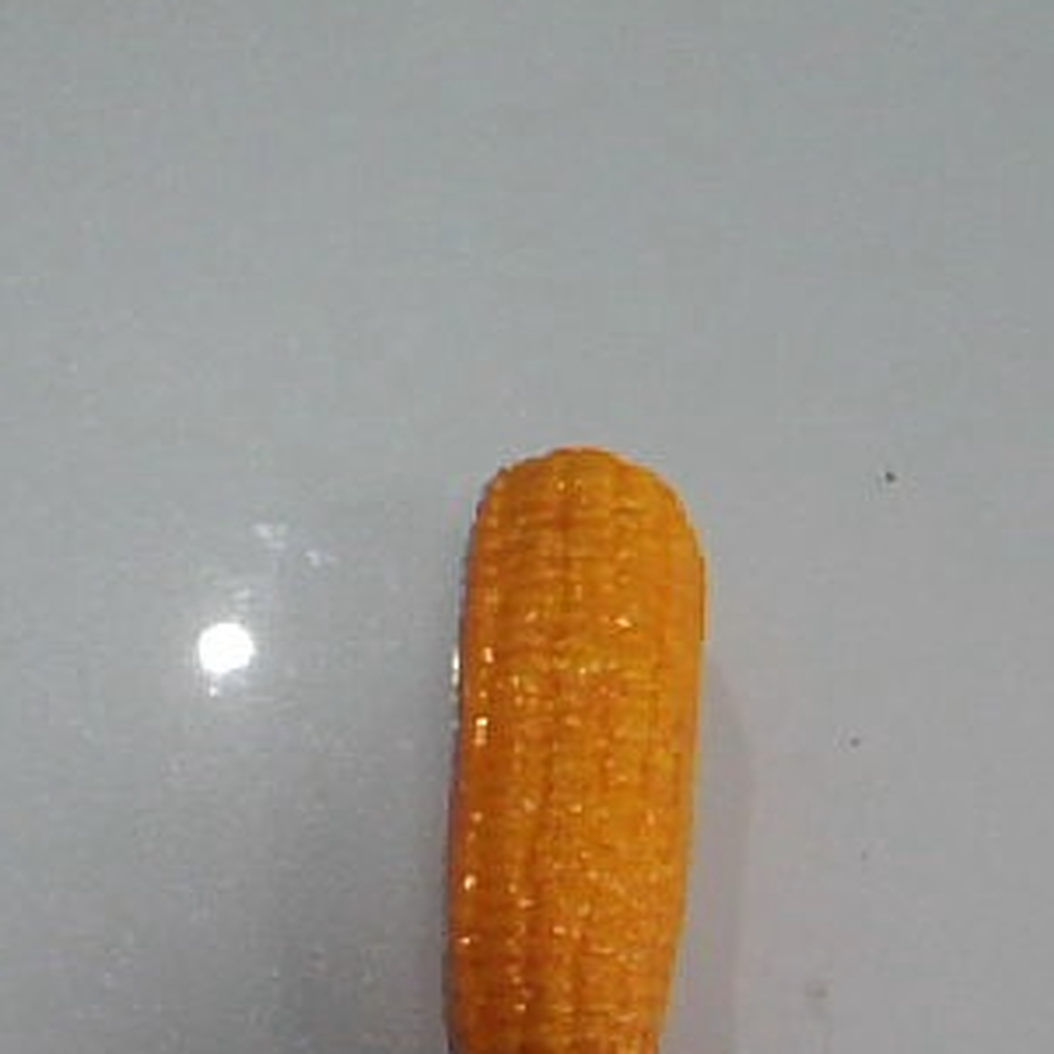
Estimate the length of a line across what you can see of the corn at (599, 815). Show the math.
Real span ~ 4.1 cm
Opposite edges: (454, 807), (688, 821)
Span in the image = sqrt((688 - 454)**2 + (821 - 807)**2) = 234 px
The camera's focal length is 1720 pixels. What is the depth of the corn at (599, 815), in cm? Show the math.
Depth = focal length * real span / span in the image = 1720 * 4.1 / 234 = 30.1 cm
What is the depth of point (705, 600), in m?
0.355
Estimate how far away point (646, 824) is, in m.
0.292
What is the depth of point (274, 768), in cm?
34.2
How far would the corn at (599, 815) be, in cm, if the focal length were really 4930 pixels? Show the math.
Depth = focal length * real span / span in the image = 4930 * 4.1 / 234 = 86.4 cm
